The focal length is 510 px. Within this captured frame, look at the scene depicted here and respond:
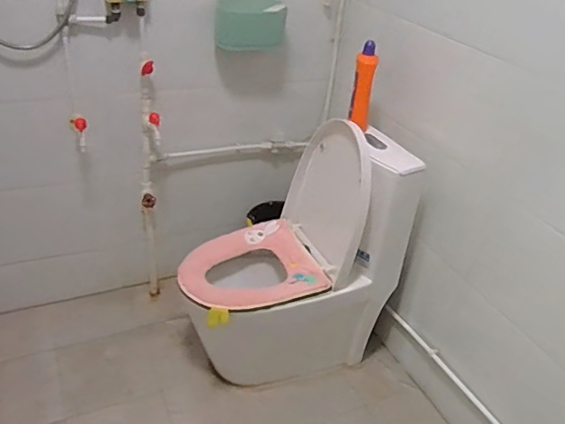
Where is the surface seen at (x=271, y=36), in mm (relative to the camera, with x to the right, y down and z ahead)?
(-36, -555, 1619)

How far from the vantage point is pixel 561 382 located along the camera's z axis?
128.8cm

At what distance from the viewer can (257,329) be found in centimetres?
159.2

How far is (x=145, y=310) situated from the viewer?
186.7 centimetres

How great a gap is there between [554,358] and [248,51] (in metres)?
1.219

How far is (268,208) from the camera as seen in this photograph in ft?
6.337

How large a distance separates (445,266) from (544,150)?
1.445ft

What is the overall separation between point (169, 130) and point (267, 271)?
0.560m

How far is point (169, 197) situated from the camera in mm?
1788

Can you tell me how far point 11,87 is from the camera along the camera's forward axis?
1365mm

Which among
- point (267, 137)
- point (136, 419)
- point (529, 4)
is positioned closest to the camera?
point (529, 4)

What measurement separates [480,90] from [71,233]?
53.72 inches

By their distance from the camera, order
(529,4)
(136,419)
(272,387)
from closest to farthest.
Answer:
1. (529,4)
2. (136,419)
3. (272,387)

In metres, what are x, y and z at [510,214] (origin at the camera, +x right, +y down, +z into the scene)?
(0.617, 0.007, 1.410)

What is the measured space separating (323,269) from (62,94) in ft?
2.993

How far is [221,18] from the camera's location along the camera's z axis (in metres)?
1.518

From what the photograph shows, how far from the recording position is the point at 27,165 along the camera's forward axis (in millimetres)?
1545

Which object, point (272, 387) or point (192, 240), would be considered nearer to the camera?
point (272, 387)

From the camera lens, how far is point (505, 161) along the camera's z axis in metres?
1.404

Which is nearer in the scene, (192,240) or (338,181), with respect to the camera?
(338,181)

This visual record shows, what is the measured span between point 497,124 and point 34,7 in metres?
1.248

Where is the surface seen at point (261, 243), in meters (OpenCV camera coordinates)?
(-0.067, 0.099, 1.597)

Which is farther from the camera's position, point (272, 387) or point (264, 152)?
point (264, 152)
